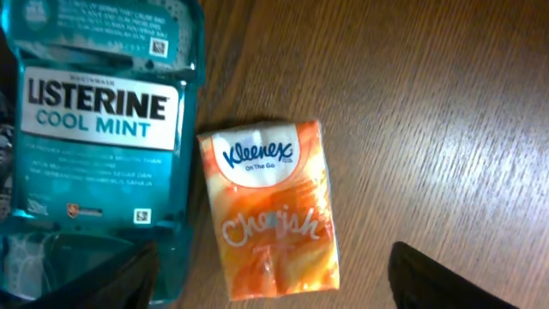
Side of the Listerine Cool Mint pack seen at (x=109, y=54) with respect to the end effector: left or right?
From the hand's current position, the Listerine Cool Mint pack seen at (x=109, y=54) is to the left.
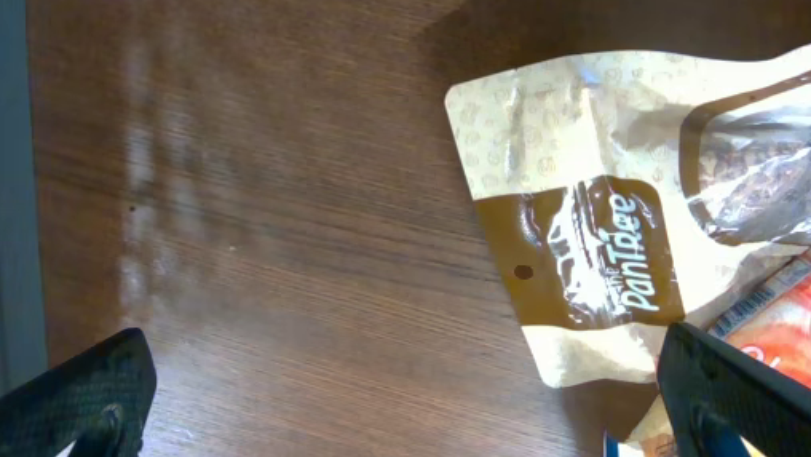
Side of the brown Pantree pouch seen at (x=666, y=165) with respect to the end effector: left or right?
From the hand's current position, the brown Pantree pouch seen at (x=666, y=165) is to the right.
